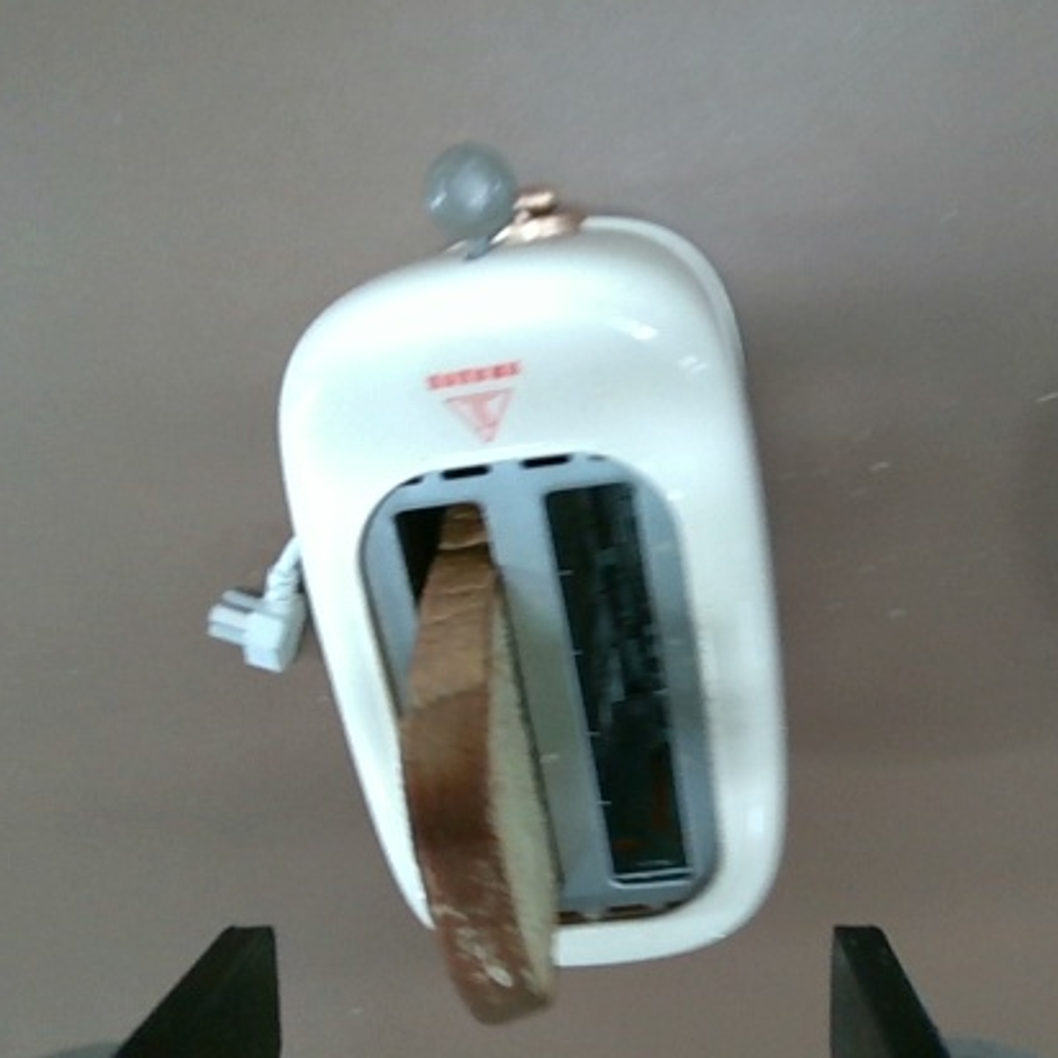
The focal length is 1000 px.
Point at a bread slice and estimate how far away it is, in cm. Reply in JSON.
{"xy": [476, 810], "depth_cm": 21.8}
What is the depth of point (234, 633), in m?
0.438
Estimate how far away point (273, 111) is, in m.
0.382
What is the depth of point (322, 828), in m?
0.501
